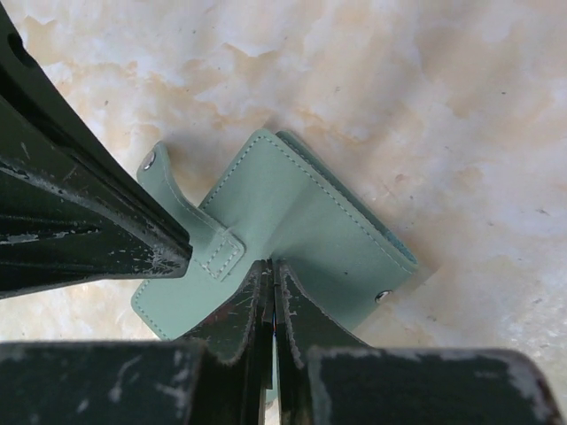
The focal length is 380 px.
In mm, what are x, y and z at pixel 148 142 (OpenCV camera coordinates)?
(-68, -35, 192)

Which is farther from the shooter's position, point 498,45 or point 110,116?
point 110,116

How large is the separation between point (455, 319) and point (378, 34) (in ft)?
0.348

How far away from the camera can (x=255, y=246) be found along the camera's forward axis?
0.499ft

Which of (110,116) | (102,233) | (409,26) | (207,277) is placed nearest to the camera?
(102,233)

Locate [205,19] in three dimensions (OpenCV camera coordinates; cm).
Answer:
(-3.5, -8.8, 17.3)

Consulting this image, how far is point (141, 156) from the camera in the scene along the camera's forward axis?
195 mm

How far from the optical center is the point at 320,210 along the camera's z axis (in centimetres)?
14.1

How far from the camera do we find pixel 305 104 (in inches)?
6.08

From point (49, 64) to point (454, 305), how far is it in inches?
9.79

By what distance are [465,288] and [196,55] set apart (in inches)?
5.90

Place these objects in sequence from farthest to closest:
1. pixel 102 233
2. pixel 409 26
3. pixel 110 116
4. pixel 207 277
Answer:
pixel 110 116
pixel 207 277
pixel 409 26
pixel 102 233

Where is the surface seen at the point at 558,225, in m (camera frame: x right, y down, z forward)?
(0.086, 0.004, 0.119)

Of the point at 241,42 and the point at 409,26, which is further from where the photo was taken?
the point at 241,42

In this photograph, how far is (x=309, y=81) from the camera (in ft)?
0.502

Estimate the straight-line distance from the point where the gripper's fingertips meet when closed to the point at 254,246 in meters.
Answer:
0.011

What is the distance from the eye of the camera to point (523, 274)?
0.407 feet

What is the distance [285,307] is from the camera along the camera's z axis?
9.5 centimetres

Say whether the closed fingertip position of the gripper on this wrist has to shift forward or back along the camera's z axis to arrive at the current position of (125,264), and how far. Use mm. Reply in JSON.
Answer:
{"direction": "back", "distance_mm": 23}

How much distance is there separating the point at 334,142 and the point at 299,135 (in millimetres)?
16

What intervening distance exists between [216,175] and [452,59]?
105 mm

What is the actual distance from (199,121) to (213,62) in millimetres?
27

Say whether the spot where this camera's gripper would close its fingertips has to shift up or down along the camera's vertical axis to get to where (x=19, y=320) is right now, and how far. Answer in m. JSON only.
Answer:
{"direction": "down", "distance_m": 0.051}

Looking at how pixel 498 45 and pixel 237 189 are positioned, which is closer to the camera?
pixel 498 45

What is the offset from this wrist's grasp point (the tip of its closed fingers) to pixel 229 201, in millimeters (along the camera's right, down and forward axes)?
(-18, -26, 5)

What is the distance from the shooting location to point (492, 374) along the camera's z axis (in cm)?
3.2

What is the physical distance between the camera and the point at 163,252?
0.127m
